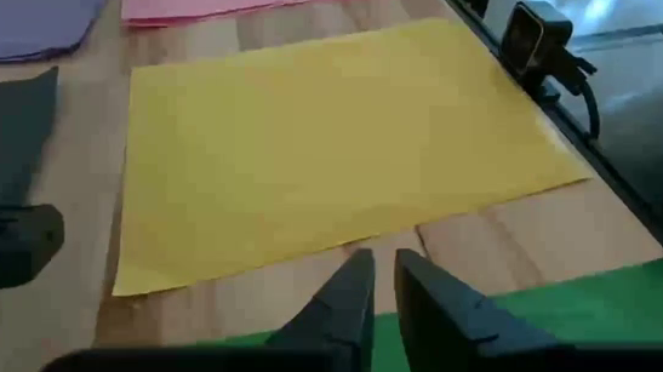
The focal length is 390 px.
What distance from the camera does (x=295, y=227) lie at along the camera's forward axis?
0.799ft

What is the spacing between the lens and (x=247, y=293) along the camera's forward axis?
0.709 ft

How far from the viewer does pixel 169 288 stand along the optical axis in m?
0.22

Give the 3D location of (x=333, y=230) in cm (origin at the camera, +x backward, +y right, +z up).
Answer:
(-24.0, 0.2, -2.8)

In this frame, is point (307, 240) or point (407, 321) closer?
point (407, 321)

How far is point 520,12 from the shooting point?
1.018ft

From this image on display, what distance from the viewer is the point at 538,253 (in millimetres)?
222

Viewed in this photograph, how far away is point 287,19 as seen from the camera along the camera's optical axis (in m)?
0.42

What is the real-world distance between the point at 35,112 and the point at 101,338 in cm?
22.1

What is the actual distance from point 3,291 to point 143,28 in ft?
0.95

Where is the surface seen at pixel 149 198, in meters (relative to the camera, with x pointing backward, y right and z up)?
(-0.265, -0.119, -0.008)

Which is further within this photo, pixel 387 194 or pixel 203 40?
pixel 203 40

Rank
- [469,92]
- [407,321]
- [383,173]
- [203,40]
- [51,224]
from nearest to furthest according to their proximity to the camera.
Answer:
[407,321] → [51,224] → [383,173] → [469,92] → [203,40]

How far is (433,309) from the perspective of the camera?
0.234ft

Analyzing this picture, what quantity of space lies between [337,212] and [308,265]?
41 mm

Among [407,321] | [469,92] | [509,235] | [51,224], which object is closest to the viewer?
[407,321]

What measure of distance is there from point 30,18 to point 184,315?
0.40 meters

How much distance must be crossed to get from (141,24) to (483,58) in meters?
0.34

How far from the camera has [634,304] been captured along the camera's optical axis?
0.20m

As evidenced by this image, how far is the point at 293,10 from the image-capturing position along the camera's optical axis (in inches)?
17.02

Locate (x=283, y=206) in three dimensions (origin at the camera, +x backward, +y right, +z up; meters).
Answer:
(-0.255, -0.031, -0.013)

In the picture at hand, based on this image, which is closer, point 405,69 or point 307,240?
point 307,240

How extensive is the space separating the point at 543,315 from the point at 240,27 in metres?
0.38
